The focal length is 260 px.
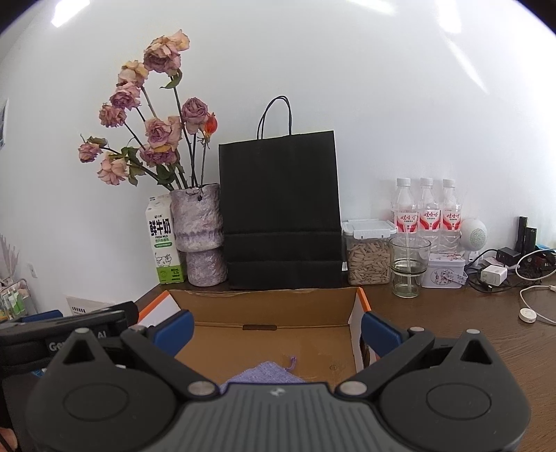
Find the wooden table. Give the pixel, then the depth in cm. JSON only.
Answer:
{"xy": [434, 320], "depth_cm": 38.2}

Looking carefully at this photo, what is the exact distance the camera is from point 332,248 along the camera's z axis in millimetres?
530

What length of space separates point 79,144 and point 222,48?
0.652 metres

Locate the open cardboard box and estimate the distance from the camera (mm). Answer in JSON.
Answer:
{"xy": [271, 341], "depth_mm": 393}

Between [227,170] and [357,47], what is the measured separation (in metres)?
0.466

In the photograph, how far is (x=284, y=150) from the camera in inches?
19.98

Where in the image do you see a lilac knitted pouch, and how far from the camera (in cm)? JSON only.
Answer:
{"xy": [264, 372], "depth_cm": 30.2}

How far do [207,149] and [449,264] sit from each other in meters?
0.650

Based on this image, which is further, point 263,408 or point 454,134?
point 454,134

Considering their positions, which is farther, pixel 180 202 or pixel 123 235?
pixel 123 235

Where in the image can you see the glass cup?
(408, 268)

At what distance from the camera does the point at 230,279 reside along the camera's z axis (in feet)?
1.961

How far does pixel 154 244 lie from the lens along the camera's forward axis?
2.072ft

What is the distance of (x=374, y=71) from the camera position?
498 millimetres

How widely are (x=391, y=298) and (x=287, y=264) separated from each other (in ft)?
0.770

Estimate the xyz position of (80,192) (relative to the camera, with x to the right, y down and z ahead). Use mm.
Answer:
(-772, -226, 767)

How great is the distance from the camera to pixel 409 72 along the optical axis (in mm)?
477

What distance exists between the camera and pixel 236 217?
0.561 meters

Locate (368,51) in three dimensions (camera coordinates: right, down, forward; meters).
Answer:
(0.227, -0.504, 0.482)

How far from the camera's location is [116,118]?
1.469 ft

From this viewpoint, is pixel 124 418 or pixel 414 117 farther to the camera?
pixel 414 117
